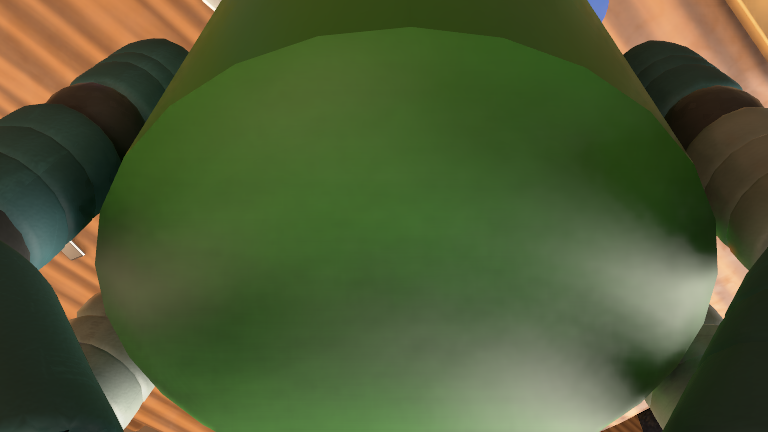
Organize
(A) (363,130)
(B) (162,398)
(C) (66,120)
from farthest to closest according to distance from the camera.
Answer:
(B) (162,398) → (C) (66,120) → (A) (363,130)

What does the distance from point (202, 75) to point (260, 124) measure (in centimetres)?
1.1

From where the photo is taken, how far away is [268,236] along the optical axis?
0.248 ft

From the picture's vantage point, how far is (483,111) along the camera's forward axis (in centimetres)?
6.5

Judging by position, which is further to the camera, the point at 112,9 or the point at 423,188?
the point at 112,9

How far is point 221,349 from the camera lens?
0.088 metres

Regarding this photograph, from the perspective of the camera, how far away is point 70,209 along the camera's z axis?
84mm

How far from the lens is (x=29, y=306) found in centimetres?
6.1

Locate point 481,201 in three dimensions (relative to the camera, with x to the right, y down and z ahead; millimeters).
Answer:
(11, -2, 72)

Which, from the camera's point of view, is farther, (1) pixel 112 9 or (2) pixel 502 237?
(1) pixel 112 9

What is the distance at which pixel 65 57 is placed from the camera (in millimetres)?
730

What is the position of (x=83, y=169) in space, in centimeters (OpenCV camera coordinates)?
(-4.1, -0.6, 8.6)

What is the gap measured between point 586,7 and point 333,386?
7.0cm

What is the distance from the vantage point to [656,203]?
0.073 meters

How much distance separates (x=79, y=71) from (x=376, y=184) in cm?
77.6

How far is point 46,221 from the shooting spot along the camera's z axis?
8.0 centimetres

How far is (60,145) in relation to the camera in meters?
0.085

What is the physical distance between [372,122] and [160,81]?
0.177ft

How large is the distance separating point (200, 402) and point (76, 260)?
926 mm

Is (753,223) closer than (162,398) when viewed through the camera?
Yes

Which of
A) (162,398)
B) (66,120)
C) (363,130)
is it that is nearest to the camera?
(363,130)

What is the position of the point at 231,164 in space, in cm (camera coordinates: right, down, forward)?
(-1.7, -0.6, 6.9)
